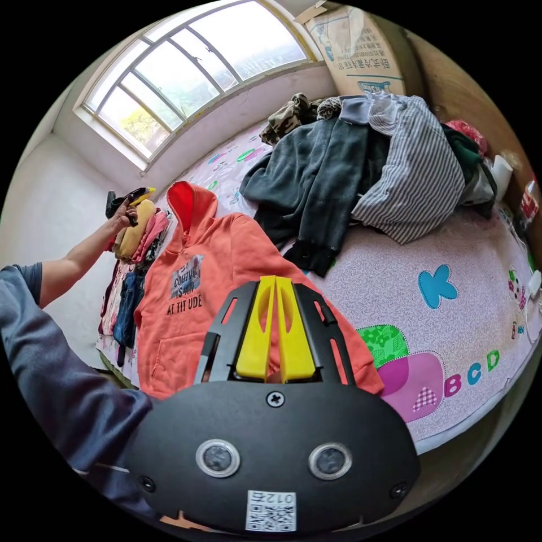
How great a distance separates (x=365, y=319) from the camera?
11.60 inches

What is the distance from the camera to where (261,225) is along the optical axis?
52.3 cm

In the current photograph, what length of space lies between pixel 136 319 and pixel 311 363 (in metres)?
0.979

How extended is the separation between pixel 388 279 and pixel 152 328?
2.883ft

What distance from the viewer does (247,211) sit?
622 millimetres

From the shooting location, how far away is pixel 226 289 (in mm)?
464

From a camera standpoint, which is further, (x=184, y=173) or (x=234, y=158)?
(x=184, y=173)

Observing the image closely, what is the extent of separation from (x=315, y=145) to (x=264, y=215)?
1.056 ft

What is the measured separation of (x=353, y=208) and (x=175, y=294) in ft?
2.300

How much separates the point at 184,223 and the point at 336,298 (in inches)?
30.30

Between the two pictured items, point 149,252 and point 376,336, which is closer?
point 376,336

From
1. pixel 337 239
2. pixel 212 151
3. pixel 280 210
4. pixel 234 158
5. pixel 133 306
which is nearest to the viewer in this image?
pixel 337 239

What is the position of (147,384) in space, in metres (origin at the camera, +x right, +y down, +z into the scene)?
(-0.529, 0.465, 0.456)

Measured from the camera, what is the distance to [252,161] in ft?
2.803

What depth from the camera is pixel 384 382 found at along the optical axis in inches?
8.72

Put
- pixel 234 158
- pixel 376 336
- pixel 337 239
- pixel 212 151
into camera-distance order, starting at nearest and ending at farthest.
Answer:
pixel 376 336, pixel 337 239, pixel 234 158, pixel 212 151

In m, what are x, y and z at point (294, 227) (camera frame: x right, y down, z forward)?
(0.070, -0.142, 0.444)

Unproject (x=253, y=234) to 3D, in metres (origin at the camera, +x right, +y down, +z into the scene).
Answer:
(-0.049, -0.124, 0.456)

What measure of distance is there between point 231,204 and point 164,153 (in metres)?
2.112

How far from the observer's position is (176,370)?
16.70 inches

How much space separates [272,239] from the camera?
0.472m

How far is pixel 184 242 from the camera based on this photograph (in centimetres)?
68.9

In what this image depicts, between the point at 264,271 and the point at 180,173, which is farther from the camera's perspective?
the point at 180,173
